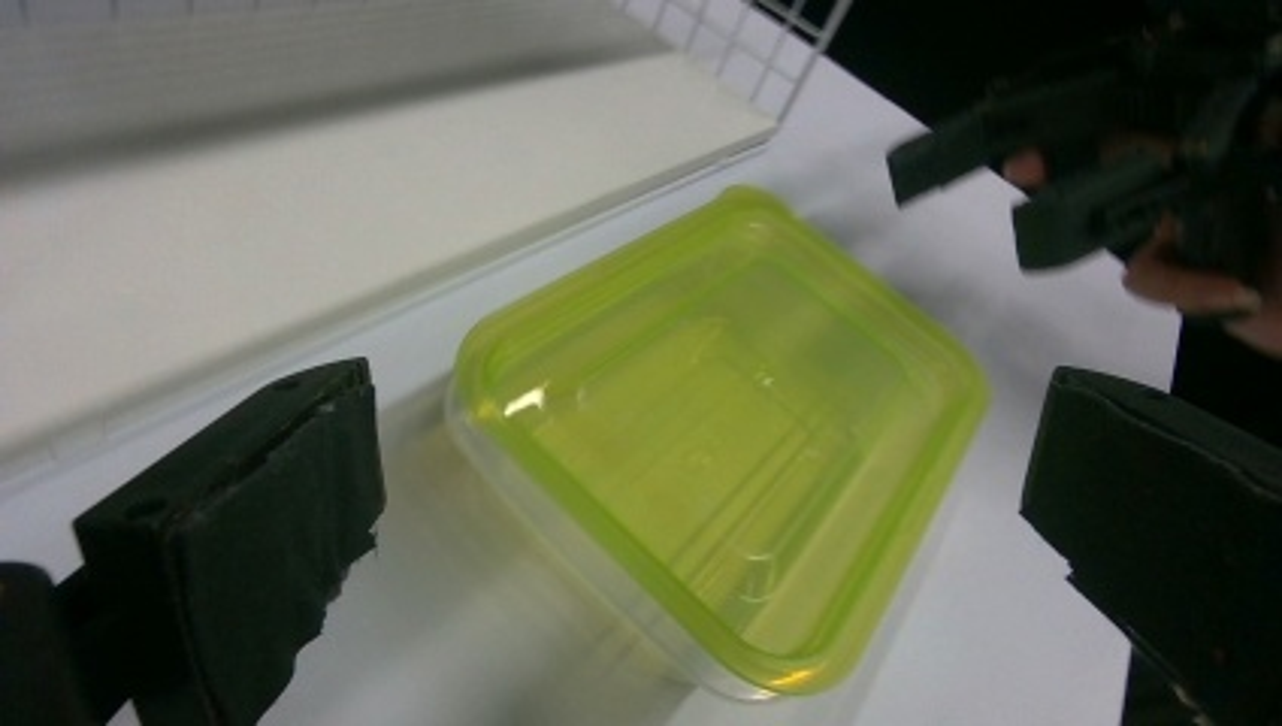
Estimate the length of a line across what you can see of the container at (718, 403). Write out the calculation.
Real size ~ 11.7 cm
Opposite edges: (572, 277), (898, 579)
Size in the image = sqrt((898 - 572)**2 + (579 - 277)**2) = 444 px
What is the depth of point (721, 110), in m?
0.35
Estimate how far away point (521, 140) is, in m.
0.27
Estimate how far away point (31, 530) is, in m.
0.14
